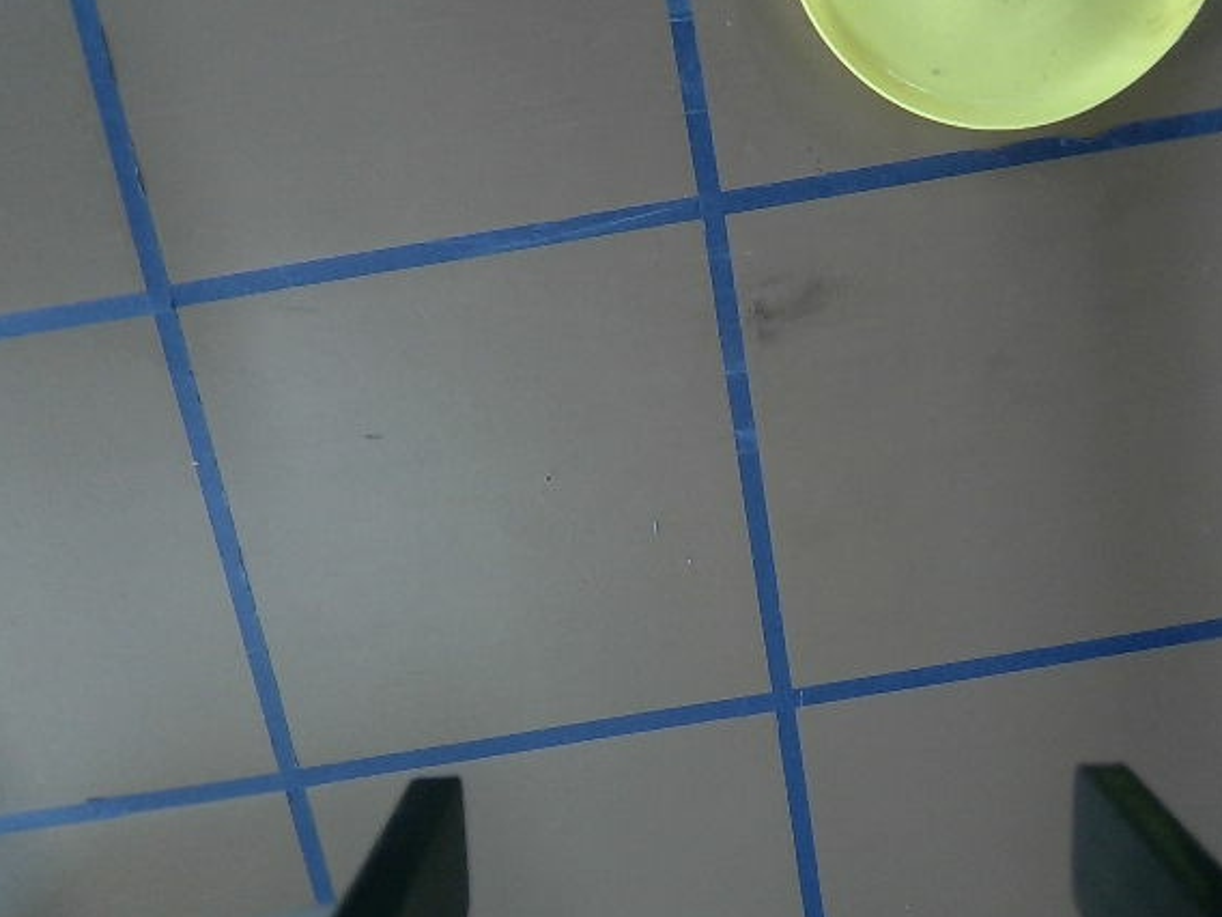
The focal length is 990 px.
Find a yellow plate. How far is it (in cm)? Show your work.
Location: (979, 29)
Edges: (812, 17), (1192, 17)
Apparent size = 1192 - 812 = 380 px
Real size ≈ 15.6 cm
Depth = focal length * real size / apparent size = 990 * 15.6 / 380 = 40.6 cm
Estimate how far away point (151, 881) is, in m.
0.500
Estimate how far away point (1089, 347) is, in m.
0.451
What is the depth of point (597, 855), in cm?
50.4
